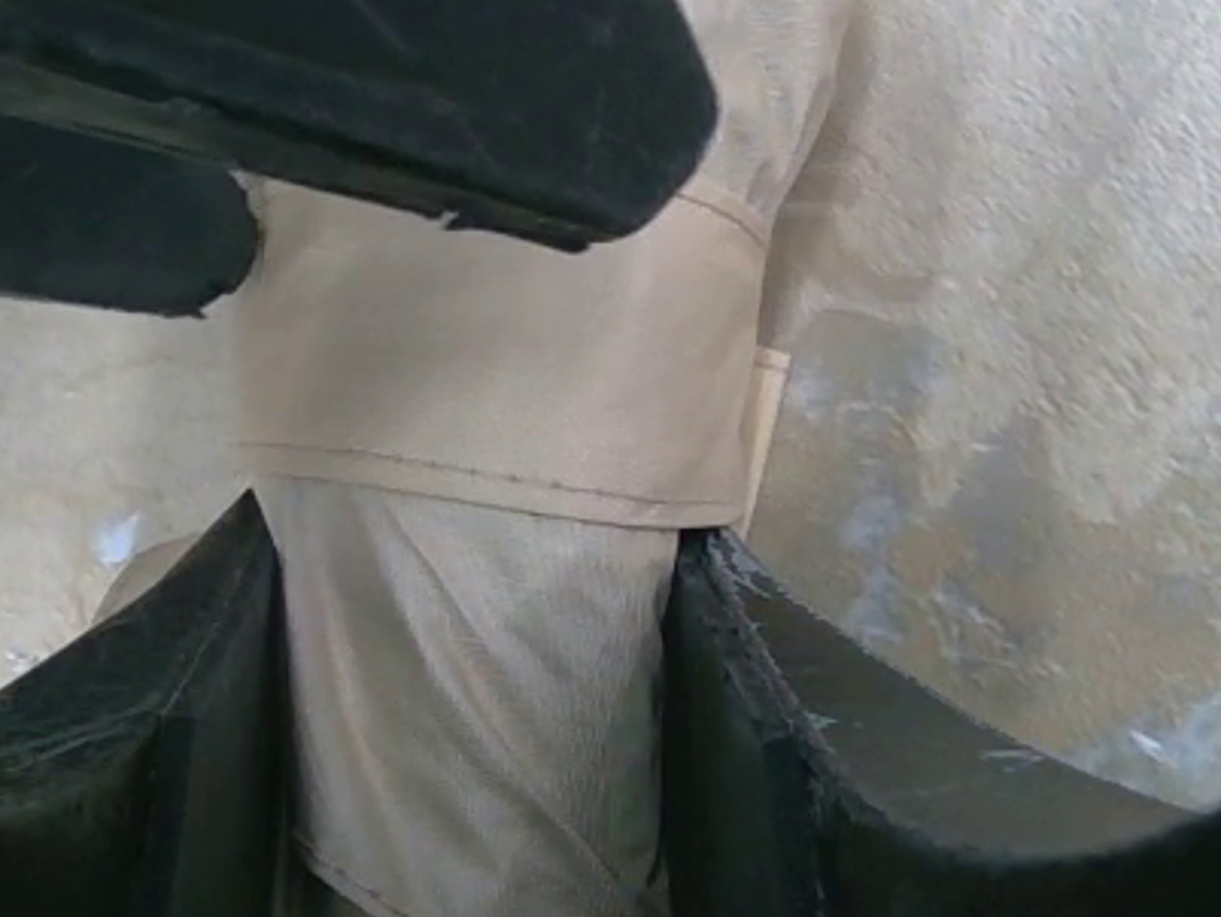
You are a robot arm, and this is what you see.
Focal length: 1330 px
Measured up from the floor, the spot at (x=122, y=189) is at 4.9 centimeters.
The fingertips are 1.6 centimeters off the floor.
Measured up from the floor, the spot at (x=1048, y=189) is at 0.0 centimeters.
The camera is 15.1 centimeters above the floor.
